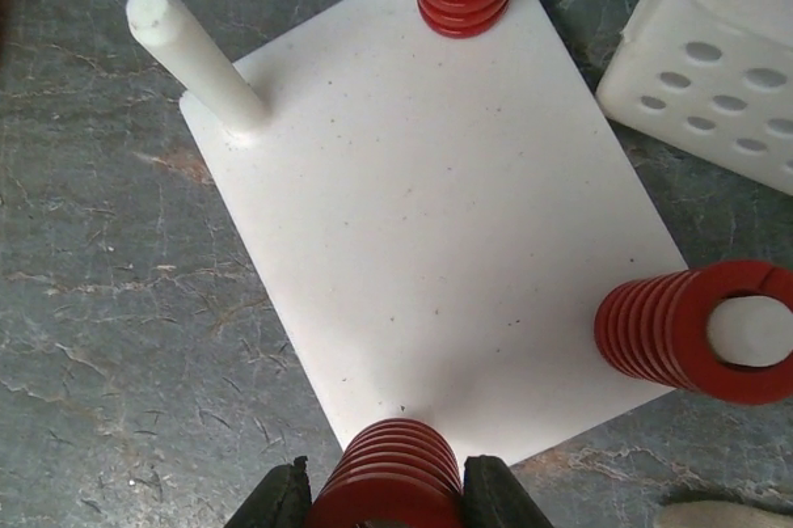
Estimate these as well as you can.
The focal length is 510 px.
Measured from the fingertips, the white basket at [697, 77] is 4.9 in away.
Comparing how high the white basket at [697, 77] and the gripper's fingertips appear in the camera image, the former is higher.
